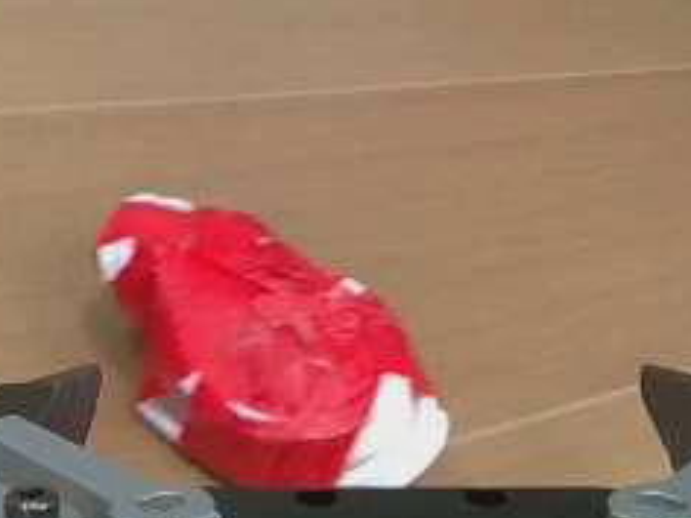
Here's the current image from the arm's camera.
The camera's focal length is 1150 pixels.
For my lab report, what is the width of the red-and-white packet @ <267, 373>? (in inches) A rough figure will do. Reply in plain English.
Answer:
A grasp on the red-and-white packet @ <267, 373> requires a jaw opening of about 2 inches.
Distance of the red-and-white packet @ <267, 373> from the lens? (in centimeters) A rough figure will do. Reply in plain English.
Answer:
Relative to the camera, the red-and-white packet @ <267, 373> sits at a depth of 25 centimeters.
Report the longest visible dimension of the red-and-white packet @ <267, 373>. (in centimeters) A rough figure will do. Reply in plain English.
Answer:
The estimated length of the red-and-white packet @ <267, 373> is 9 centimeters.
